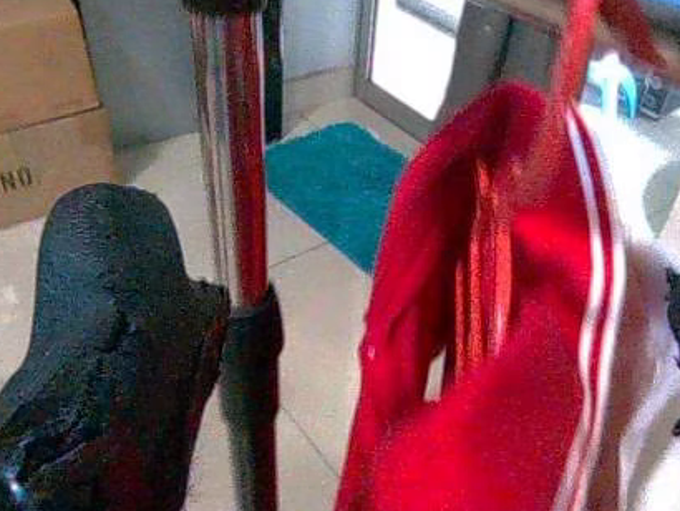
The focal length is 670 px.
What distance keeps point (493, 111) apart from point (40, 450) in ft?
0.474

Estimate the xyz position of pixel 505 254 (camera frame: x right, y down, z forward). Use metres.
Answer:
(0.045, 0.000, 0.179)

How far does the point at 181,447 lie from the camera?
0.074 m

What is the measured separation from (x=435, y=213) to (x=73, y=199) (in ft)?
0.347

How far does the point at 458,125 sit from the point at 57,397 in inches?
5.85

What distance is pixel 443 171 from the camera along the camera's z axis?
7.79 inches

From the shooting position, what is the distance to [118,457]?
0.065m

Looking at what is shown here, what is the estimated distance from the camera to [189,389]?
7.6 centimetres

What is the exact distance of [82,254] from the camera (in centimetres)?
8.5

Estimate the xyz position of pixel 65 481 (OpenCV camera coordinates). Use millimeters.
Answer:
(-24, 19, 61)

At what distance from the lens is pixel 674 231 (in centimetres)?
69.7

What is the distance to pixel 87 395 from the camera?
0.065 metres

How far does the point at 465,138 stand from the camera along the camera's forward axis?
0.188m

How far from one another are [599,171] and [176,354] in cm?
12.3

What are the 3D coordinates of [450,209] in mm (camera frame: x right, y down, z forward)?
(35, -14, 206)

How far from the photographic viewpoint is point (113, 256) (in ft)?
0.277
